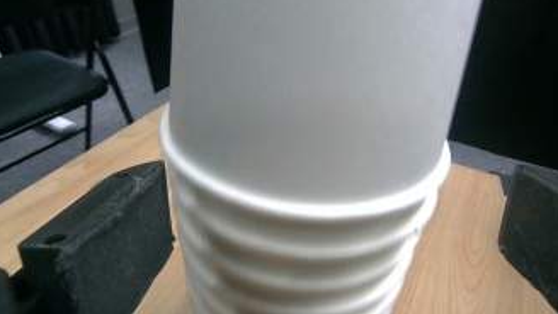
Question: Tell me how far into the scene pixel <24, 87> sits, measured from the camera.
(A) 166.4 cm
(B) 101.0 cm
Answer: B

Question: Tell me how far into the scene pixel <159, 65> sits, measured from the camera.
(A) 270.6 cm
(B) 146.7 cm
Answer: B

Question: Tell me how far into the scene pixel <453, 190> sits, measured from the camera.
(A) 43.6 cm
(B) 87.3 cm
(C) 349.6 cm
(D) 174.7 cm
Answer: A

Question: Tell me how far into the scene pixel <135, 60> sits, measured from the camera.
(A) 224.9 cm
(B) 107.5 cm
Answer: A

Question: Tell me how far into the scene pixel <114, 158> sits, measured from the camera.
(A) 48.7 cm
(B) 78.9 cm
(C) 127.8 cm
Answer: A

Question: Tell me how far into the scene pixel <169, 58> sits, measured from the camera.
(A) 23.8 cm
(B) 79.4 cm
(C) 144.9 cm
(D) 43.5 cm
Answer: C

